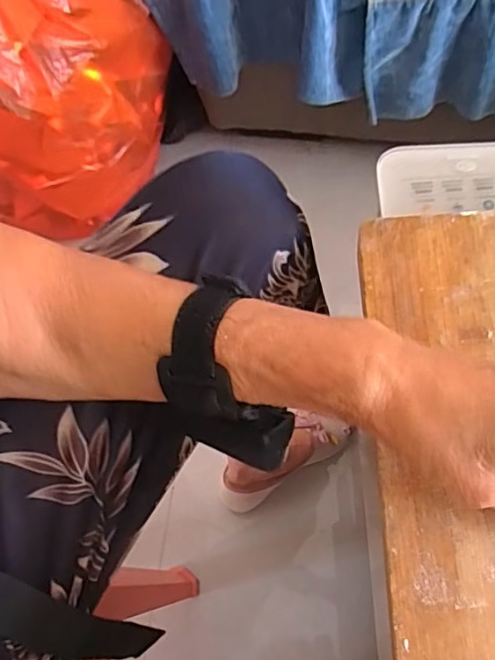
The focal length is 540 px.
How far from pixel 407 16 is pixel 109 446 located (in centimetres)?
64.9

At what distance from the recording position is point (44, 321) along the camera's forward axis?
0.904ft

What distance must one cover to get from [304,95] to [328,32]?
7.4 cm

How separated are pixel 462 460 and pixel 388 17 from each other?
67.5 cm

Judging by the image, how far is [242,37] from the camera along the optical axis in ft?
2.785

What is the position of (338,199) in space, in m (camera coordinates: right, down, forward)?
(0.169, -0.203, 1.010)

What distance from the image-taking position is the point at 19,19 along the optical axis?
29.26 inches

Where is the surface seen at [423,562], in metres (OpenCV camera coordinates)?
(0.089, 0.119, 0.243)

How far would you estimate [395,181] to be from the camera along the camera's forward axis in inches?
15.96

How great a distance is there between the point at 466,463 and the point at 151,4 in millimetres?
786

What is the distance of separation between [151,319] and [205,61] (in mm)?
682

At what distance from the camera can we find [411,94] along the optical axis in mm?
808

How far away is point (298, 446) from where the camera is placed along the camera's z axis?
0.680 metres

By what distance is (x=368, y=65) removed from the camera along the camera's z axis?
0.786 metres

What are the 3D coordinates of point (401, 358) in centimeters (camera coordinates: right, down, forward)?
(6.4, 1.4, 21.9)

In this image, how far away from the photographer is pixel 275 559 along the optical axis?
689 millimetres

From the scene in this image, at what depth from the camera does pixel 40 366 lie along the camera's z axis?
0.285 metres
